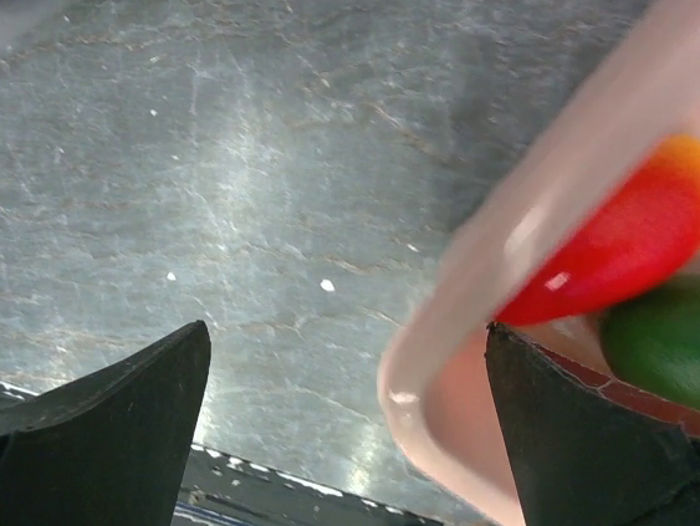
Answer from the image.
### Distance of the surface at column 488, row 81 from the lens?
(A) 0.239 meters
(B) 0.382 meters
(A) 0.239 meters

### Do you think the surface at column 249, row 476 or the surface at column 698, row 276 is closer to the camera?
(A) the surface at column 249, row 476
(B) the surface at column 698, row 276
(B) the surface at column 698, row 276

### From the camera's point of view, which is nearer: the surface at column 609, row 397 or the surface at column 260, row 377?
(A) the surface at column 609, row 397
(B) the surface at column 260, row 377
(A) the surface at column 609, row 397

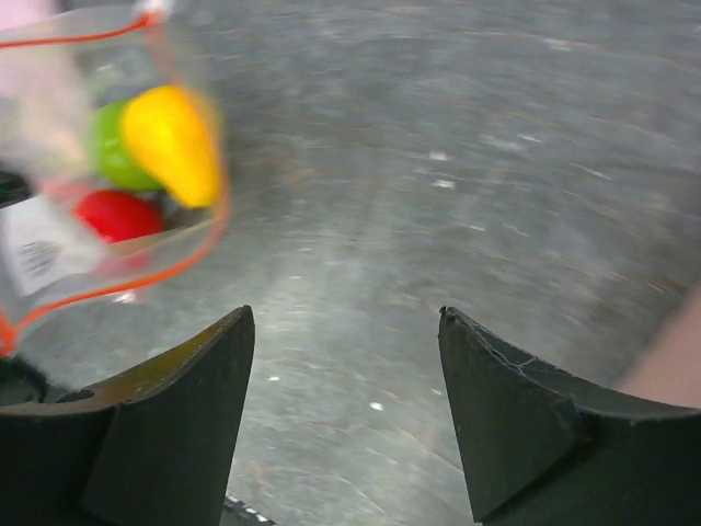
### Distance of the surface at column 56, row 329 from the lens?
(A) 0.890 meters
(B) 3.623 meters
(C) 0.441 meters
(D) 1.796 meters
(C) 0.441 meters

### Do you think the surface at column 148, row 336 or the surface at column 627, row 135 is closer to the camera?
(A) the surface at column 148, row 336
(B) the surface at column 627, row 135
(B) the surface at column 627, row 135

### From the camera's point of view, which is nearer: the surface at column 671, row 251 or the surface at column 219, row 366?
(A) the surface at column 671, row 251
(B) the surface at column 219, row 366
(B) the surface at column 219, row 366

